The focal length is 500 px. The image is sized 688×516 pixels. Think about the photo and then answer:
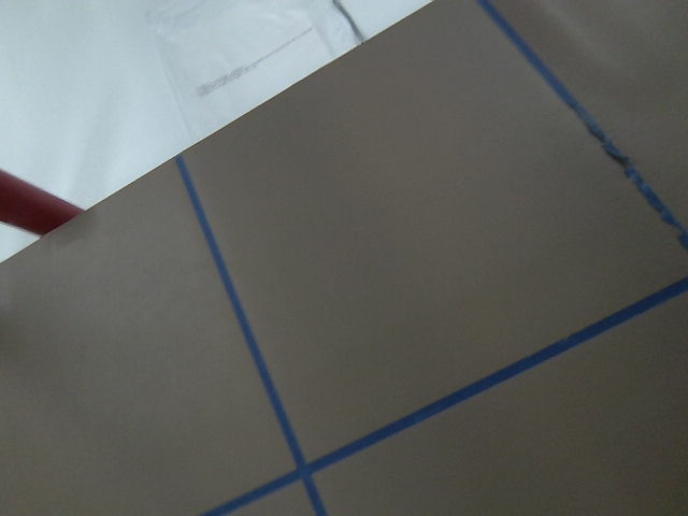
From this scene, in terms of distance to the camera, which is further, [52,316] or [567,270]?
[52,316]

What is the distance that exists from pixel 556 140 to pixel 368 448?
34.1 centimetres

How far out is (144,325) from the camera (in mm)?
552

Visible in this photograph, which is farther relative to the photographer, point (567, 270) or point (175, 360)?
point (175, 360)

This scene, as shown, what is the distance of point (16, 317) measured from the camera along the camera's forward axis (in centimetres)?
60.5

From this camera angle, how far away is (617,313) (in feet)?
1.399

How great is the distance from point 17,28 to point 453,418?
3.420 ft

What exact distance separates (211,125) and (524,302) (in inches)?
20.50

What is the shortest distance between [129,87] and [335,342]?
1.942 feet

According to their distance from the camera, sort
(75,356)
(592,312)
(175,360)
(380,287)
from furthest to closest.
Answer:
(75,356) → (175,360) → (380,287) → (592,312)

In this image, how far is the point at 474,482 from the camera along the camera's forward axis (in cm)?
42.1

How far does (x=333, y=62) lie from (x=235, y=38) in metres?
0.274

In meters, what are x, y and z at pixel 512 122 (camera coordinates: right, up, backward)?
(0.168, 0.139, -0.501)

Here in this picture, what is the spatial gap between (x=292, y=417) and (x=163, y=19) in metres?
0.701

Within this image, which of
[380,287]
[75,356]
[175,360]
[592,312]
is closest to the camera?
[592,312]

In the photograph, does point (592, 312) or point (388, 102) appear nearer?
point (592, 312)

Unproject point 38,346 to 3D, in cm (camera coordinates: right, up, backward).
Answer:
(-35.9, -10.1, -58.5)

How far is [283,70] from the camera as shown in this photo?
73.1cm

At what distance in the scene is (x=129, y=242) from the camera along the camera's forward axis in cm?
58.9

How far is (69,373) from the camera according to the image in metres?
0.562

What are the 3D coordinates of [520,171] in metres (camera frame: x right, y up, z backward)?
(0.171, 0.087, -0.484)

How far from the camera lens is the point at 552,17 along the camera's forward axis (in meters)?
0.520

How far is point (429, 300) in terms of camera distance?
0.474 m
